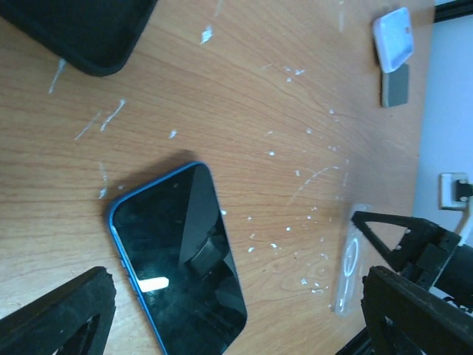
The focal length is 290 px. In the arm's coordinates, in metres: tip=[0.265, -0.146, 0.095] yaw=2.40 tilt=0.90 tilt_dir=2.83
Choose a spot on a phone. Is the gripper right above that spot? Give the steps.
Phone: at (166, 225)
Spot straight below the gripper: (122, 237)
Offset right in the image ≈ 0.028 m
Offset up in the image ≈ 0.001 m
Image right, in the arm's axes = (cos(yaw), sin(yaw)) = (cos(2.40), sin(2.40)) = (-0.737, 0.675)
Image up, in the arm's axes = (-sin(yaw), cos(yaw)) = (-0.675, -0.737)
Move = offset right × image right + offset up × image up = 0.028 × (-0.737, 0.675) + 0.001 × (-0.675, -0.737) = (-0.021, 0.018) m
Target = tip + move = (0.265, -0.146) + (-0.021, 0.018) = (0.244, -0.128) m
Length of the move = √((-0.021)² + 0.018²) = 0.028 m
Lined up (within 0.02 m)? 0.028 ≥ 0.02, so no
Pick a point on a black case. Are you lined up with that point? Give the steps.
Black case: at (94, 33)
Spot straight below the gripper: (122, 237)
Offset right in the image ≈ -0.008 m
Offset up in the image ≈ 0.099 m
Image right, in the arm's axes = (cos(yaw), sin(yaw)) = (cos(2.40), sin(2.40)) = (-0.737, 0.675)
Image up, in the arm's axes = (-sin(yaw), cos(yaw)) = (-0.675, -0.737)
Move = offset right × image right + offset up × image up = -0.008 × (-0.737, 0.675) + 0.099 × (-0.675, -0.737) = (-0.061, -0.078) m
Target = tip + move = (0.265, -0.146) + (-0.061, -0.078) = (0.204, -0.224) m
Length of the move = √((-0.061)² + (-0.078)²) = 0.099 m
Lined up (within 0.02 m)? 0.099 ≥ 0.02, so no
